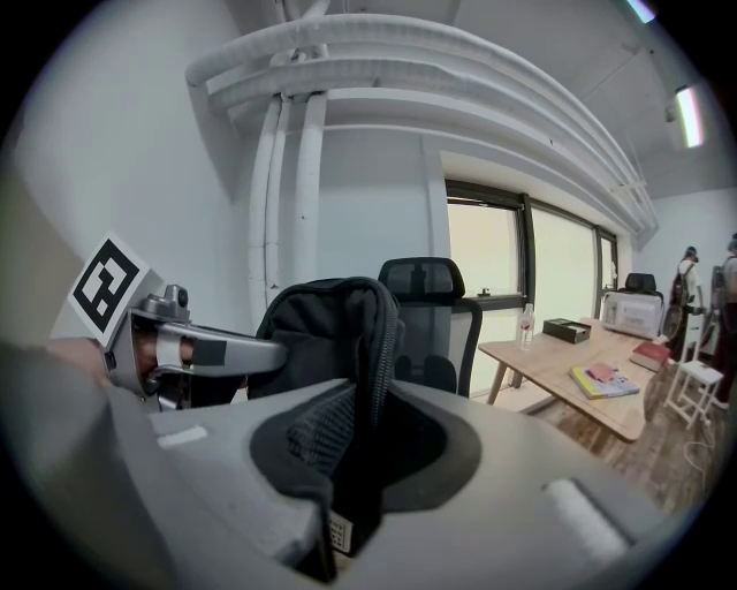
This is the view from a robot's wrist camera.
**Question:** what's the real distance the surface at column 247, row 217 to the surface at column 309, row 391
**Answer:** 39.1 in

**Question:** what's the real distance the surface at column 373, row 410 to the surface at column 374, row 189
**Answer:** 35.2 in

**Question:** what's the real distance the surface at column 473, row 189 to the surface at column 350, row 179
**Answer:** 36.8 in

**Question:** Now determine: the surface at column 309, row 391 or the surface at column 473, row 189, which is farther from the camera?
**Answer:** the surface at column 473, row 189

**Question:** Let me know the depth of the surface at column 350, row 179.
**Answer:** 30.1 in

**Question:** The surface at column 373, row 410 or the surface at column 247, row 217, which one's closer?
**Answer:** the surface at column 373, row 410

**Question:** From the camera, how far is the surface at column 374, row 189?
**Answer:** 30.5 in

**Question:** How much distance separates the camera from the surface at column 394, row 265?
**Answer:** 27.8 in

